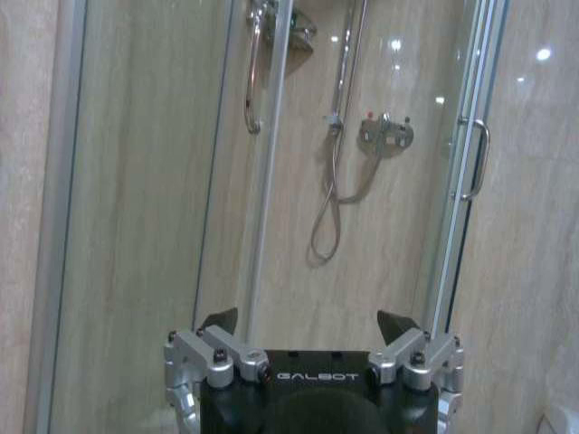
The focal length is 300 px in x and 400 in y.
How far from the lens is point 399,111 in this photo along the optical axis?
1.248 metres

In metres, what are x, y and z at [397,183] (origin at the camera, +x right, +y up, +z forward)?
(0.437, 0.120, 1.242)

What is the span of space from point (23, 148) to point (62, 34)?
194 mm

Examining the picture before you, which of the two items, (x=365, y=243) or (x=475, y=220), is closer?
(x=475, y=220)

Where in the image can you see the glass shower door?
(137, 225)

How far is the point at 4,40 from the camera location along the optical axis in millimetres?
540

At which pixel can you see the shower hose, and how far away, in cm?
(330, 193), 133.4 cm

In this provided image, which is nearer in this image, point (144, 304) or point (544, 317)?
point (144, 304)

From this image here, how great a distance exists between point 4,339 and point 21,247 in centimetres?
14.3

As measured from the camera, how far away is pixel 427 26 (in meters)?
1.216

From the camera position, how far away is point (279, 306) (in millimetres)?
1403

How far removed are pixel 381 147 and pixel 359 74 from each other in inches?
10.56

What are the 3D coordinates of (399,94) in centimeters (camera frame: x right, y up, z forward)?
(44.8, 40.4, 124.9)

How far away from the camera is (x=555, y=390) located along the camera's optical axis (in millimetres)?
1051

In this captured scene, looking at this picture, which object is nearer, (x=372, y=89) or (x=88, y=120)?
(x=88, y=120)

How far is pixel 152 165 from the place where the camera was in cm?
50.2

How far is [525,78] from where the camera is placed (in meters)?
1.108

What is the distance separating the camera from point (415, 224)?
1.213 m

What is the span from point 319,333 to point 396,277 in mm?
388
